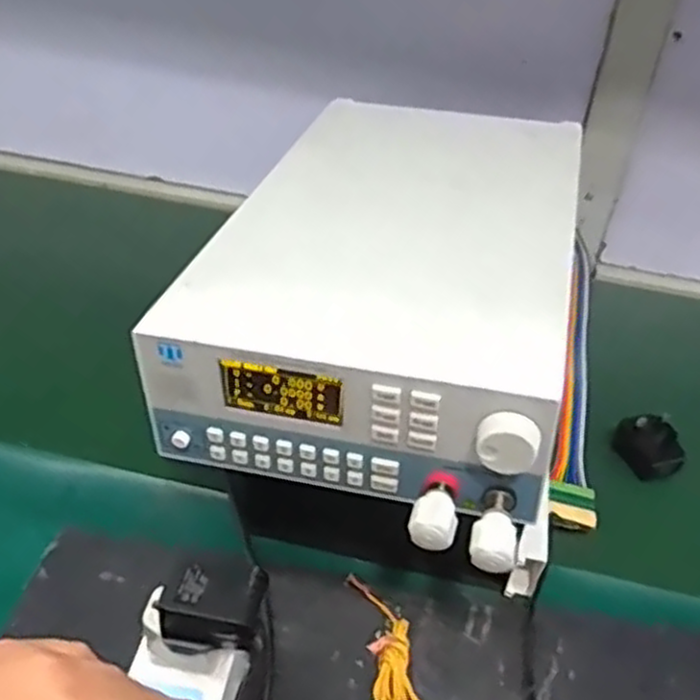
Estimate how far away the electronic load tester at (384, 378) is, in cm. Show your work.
Edges: (511, 118), (511, 597)
Physical size ≈ 31.5 cm
Size in pixels = 597 − 118 = 479 px
Focal length ≈ 760 px
Depth = focal length × physical size ÷ size in pixels = 760 × 31.5 ÷ 479 = 50.0 cm
